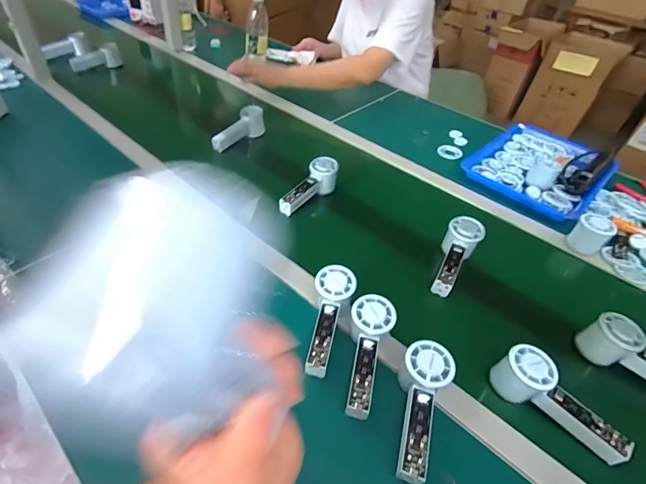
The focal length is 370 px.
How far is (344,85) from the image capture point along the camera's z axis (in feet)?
3.50

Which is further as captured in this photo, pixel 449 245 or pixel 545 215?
pixel 545 215

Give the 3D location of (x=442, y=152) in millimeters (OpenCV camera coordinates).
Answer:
(293, -223, 962)

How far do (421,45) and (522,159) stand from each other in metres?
0.51

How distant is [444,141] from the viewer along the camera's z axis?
1.00 m

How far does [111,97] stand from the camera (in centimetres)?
123.4

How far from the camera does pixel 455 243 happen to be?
25.95 inches

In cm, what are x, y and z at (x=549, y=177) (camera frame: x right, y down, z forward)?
(48.5, -13.9, 85.5)

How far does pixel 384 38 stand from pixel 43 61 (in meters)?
0.99

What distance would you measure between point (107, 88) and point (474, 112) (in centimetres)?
201.8

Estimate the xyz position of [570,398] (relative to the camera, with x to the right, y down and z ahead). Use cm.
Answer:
(29.5, 18.9, 47.8)

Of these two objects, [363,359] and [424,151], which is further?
[424,151]

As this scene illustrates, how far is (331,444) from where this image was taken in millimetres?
446

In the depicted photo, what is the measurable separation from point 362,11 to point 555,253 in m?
0.95

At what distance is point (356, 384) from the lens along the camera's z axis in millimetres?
458

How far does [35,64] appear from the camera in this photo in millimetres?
1023

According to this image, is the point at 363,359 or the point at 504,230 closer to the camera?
the point at 363,359

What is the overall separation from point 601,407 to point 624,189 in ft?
1.84

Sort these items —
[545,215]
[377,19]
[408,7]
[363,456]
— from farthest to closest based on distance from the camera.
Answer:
1. [377,19]
2. [408,7]
3. [545,215]
4. [363,456]

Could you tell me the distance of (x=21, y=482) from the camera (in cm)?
69.2

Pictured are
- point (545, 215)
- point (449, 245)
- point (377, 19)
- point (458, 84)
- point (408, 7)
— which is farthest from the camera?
point (458, 84)

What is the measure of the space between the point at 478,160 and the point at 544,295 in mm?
338

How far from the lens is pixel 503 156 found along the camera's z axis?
0.96 metres
